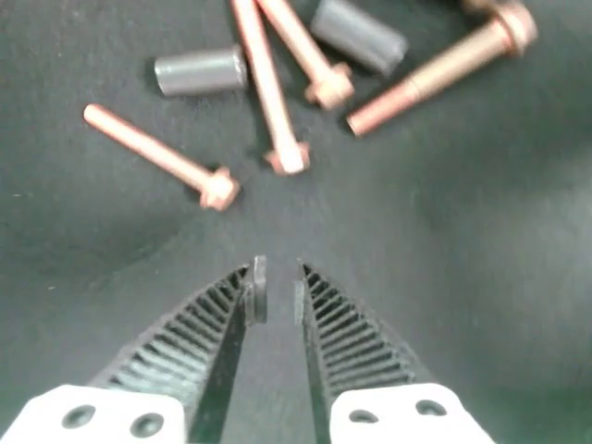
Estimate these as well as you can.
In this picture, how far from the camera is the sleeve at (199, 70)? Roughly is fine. about 17 centimetres
